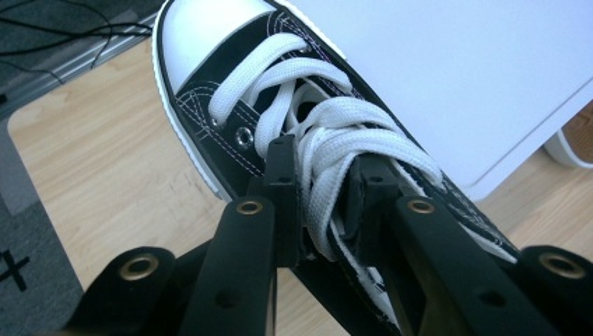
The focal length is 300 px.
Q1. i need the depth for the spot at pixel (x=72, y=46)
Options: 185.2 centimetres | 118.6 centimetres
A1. 118.6 centimetres

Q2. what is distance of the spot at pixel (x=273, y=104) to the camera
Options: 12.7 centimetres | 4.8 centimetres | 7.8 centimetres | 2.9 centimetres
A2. 12.7 centimetres

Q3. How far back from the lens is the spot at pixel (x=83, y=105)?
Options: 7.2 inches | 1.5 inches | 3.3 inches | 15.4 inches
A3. 15.4 inches

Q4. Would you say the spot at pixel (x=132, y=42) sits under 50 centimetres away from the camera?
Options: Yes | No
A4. No

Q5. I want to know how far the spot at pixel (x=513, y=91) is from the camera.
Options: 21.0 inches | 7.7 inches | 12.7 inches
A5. 7.7 inches

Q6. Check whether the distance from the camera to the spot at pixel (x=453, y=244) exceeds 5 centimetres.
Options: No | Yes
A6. Yes

